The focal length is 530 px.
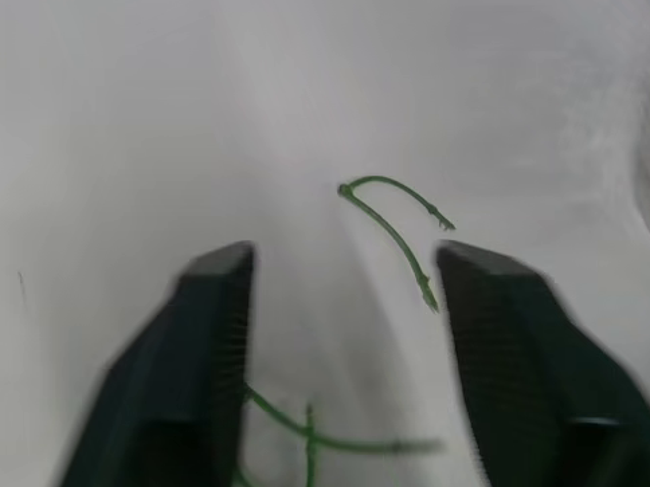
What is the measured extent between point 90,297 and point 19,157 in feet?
0.143

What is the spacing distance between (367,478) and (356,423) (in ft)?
0.046

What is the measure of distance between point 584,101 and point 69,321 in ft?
0.883

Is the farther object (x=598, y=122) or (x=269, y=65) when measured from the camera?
(x=598, y=122)

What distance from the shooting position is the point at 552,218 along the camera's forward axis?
0.228 m

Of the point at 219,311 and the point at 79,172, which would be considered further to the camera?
the point at 79,172

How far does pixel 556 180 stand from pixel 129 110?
0.605ft

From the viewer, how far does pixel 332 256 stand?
169 millimetres

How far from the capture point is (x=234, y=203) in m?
0.161

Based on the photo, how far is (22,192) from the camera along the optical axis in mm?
134

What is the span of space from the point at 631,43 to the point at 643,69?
2.2cm

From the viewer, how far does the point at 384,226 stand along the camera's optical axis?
183 mm

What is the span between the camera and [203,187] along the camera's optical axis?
0.521 ft

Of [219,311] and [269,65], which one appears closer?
[219,311]

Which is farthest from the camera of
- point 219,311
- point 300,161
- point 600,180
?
point 600,180

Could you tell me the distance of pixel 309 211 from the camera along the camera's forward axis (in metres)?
0.172

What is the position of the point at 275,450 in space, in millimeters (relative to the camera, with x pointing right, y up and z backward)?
(-12, -52, -136)

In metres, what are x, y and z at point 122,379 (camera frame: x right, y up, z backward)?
(-0.025, -0.017, -0.064)

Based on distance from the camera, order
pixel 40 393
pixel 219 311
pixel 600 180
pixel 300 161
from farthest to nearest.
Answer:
pixel 600 180 → pixel 300 161 → pixel 40 393 → pixel 219 311

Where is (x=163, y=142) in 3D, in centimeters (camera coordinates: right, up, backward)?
(-4.9, 3.1, -15.9)

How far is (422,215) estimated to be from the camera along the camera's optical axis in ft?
0.635

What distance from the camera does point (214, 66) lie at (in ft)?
0.592
